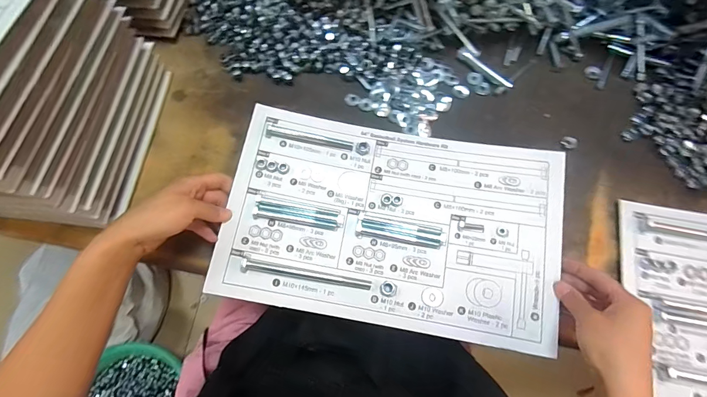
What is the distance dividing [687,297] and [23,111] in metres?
0.71

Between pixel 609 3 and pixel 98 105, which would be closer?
pixel 98 105

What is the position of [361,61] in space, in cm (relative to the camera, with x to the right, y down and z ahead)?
(1.1, -19.5, 51.6)

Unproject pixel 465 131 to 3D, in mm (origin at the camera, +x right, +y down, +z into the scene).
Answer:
(156, -94, 506)

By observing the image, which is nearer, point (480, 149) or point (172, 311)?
point (480, 149)

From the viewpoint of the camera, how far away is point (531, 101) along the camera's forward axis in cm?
51.1

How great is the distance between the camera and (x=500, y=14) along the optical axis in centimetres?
49.3

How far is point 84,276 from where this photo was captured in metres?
0.34

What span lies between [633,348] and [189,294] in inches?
44.53

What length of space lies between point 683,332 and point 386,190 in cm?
37.5

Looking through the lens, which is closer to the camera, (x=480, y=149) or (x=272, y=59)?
(x=480, y=149)

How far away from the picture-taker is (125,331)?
0.98m

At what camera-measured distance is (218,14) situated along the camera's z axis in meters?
0.56

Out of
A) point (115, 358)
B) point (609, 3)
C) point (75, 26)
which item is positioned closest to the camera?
point (75, 26)

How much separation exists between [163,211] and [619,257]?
1.709 feet

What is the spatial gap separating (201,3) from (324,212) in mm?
403

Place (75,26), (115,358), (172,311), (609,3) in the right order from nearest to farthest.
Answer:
(75,26) → (609,3) → (115,358) → (172,311)

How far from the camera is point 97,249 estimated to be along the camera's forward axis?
342 mm

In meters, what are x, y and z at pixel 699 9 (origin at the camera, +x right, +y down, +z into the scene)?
(0.457, -0.250, 0.479)

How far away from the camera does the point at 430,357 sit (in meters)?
0.44

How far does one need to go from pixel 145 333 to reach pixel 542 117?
112.7cm

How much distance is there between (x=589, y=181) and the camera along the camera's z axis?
473mm

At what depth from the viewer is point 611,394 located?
31.4 cm
